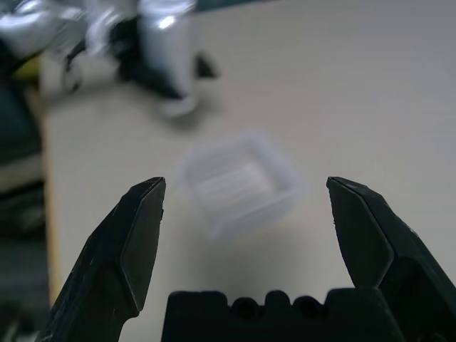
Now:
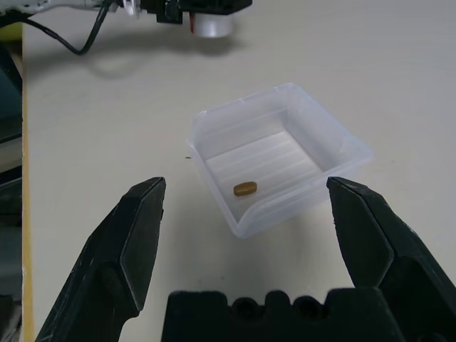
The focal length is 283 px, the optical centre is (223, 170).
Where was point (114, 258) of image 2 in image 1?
on the gripper
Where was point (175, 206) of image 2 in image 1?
[170, 220]
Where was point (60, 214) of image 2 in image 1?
[80, 225]
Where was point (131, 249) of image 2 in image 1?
on the gripper
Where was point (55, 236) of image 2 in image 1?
[78, 242]
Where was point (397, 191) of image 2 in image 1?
hidden
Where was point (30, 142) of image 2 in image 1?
[54, 169]
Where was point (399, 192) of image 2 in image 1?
hidden
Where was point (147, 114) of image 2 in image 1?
[148, 147]
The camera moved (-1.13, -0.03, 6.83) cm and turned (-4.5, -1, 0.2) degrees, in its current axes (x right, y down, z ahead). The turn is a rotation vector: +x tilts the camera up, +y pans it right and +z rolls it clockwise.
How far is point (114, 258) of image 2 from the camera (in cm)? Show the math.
In image 1: it moves with the camera, so can't triangulate
Depth ≈ 7.4 cm
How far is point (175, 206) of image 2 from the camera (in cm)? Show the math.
In image 1: (170, 220)
Lens distortion: small
Without the rotation = (170, 220) rotated by (4.5, 1, -0.2) degrees = (176, 197)
Disparity in y = 197 - 206 = -9 px, too small to triangulate
Depth ≈ 21.3 cm
